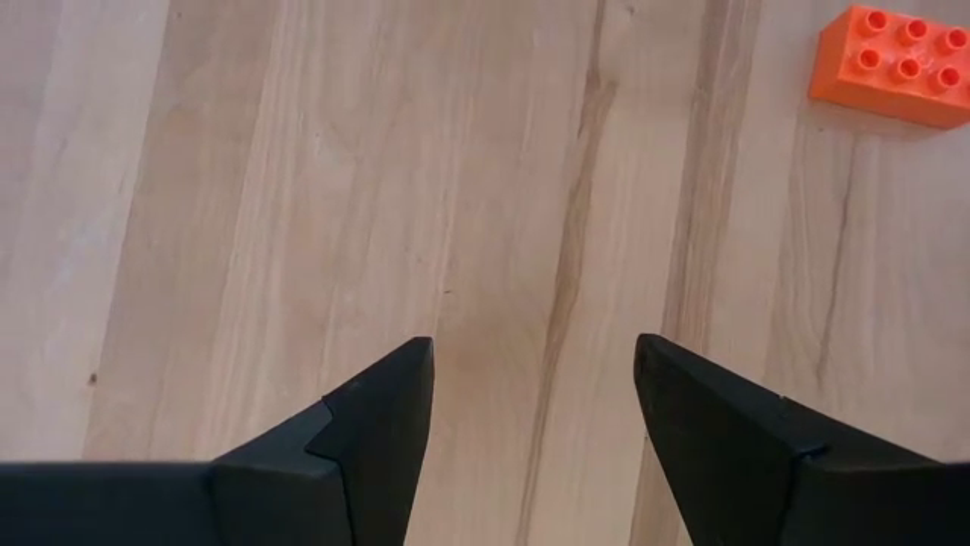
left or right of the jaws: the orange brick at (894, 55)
right
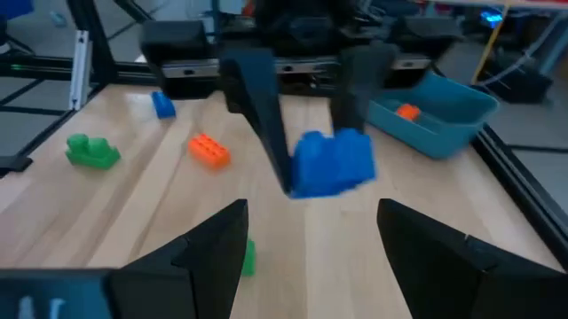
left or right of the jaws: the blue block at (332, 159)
right
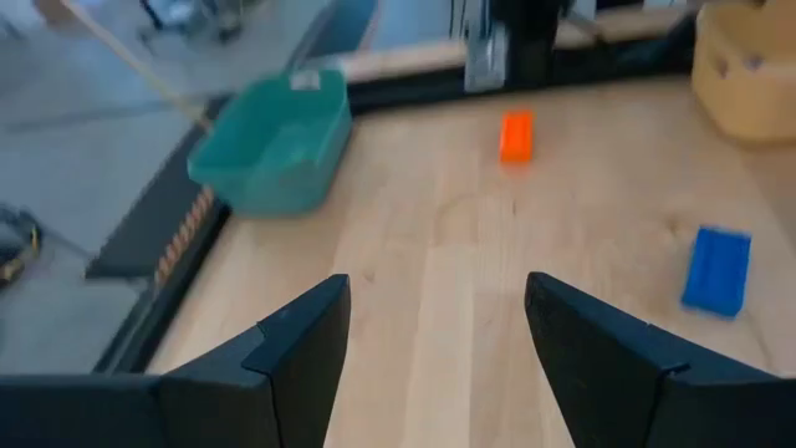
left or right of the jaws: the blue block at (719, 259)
right
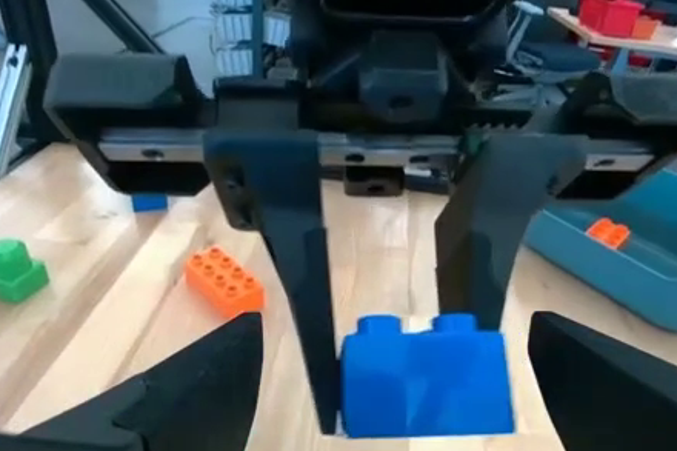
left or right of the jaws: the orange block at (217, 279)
left
